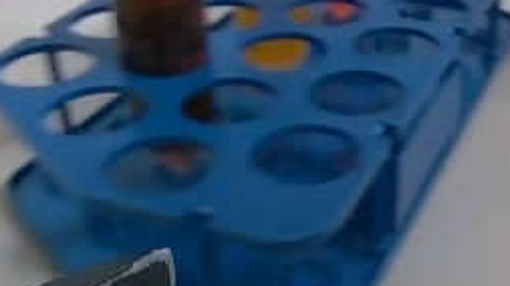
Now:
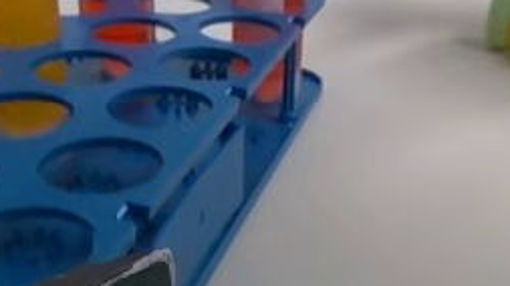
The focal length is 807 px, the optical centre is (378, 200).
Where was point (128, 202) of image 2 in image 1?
[383, 123]
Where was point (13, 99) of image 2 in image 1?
[276, 38]
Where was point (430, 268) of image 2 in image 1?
out of view
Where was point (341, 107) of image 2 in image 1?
out of view
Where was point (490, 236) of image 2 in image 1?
out of view
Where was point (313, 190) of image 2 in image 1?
out of view
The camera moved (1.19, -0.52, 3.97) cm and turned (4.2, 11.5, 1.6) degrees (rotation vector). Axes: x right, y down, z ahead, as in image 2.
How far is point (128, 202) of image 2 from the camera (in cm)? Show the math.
In image 1: (383, 123)
Lens distortion: small
With the camera's turn undone = (383, 123) rotated by (-4.2, -11.5, -1.6) degrees = (218, 184)
Shift in x = 218 - 128 = 90 px
Pixels from centre = 218 - 378 = -160 px
Depth = (focal length * move right - pixels from centre * move ahead) / shift = (807 * 1.19 - (-160) * 3.97) / 90 = (960.33 - (-635.2)) / 90 = 1595.53 / 90 = 17.7 cm
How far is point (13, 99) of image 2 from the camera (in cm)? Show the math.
In image 1: (276, 38)
Lens distortion: small
With the camera's turn undone = (276, 38) rotated by (-4.2, -11.5, -1.6) degrees = (103, 98)
Shift in x = 103 - 13 = 90 px
Pixels from centre = 103 - 378 = -275 px
Depth = (focal length * move right - pixels from centre * move ahead) / shift = (807 * 1.19 - (-275) * 3.97) / 90 = (960.33 - (-1091.75)) / 90 = 2052.08 / 90 = 22.8 cm
